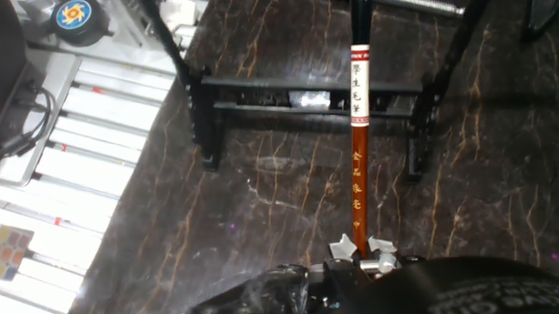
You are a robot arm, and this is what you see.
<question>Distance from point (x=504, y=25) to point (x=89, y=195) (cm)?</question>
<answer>Around 57.9 cm</answer>
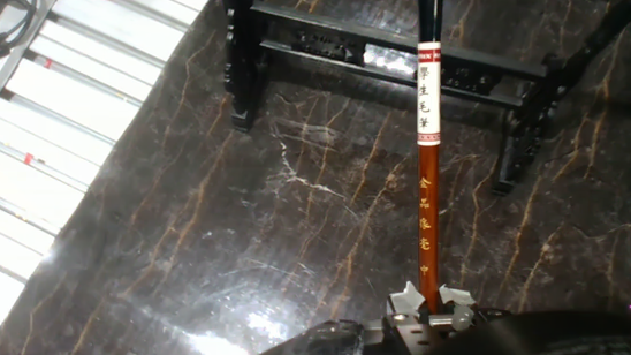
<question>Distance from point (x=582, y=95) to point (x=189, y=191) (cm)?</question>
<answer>Around 37.6 cm</answer>
